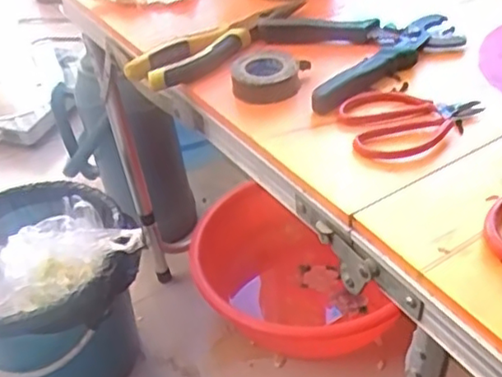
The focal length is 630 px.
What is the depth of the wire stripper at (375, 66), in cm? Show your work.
Edge pixels: (266, 41), (465, 38)
True size across the view ≈ 16.6 cm
Size in pixels = √((465 - 266)² + (41 - 38)²) = 199 px
Distance = focal length · true size / size in pixels = 630 · 16.6 / 199 = 52.6 cm
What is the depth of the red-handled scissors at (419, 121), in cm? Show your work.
Edge pixels: (338, 109), (484, 109)
True size across the view ≈ 10.5 cm
Size in pixels = 484 - 338 = 146 px
Distance = focal length · true size / size in pixels = 630 · 10.5 / 146 = 45.3 cm
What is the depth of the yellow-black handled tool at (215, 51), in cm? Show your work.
Edge pixels: (124, 69), (306, 2)
True size across the view ≈ 16.9 cm
Size in pixels = √((306 - 124)² + (69 - 2)²) = 194 px
Distance = focal length · true size / size in pixels = 630 · 16.9 / 194 = 54.9 cm
